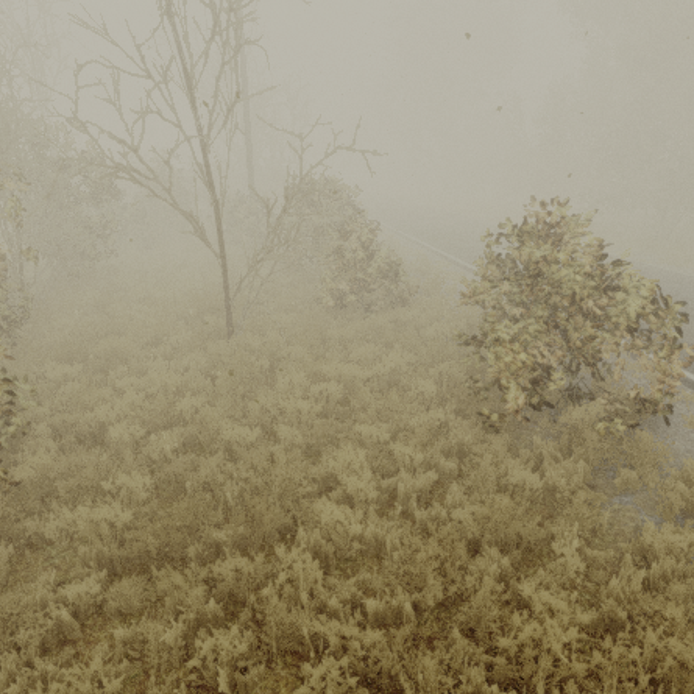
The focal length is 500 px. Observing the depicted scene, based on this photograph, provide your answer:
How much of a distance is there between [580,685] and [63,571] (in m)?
4.89

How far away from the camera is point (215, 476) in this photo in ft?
19.6

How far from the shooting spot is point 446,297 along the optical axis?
1469 centimetres

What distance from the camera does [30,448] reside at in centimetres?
668

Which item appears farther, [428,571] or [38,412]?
[38,412]

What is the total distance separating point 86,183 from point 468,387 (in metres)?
11.9

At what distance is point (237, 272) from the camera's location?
55.5 feet

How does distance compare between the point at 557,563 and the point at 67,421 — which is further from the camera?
the point at 67,421

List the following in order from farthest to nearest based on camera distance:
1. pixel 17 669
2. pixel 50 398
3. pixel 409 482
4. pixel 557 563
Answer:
pixel 50 398 > pixel 409 482 > pixel 557 563 > pixel 17 669

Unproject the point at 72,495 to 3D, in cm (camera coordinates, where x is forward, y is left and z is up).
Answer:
(565, 308, -166)

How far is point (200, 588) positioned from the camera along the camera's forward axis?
14.1 ft

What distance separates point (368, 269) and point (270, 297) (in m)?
3.21

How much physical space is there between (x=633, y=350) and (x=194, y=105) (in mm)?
8332

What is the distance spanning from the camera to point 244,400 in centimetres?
868

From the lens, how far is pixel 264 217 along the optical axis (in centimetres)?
1976

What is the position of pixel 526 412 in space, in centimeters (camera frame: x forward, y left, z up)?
(800, -289, -105)

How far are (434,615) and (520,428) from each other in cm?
387

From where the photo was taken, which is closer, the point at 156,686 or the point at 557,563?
the point at 156,686

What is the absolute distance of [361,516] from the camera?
17.6 ft

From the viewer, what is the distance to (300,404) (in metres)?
7.28

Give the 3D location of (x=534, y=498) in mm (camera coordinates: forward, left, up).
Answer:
(6151, -2316, -1868)

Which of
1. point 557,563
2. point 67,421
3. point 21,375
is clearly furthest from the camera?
point 21,375
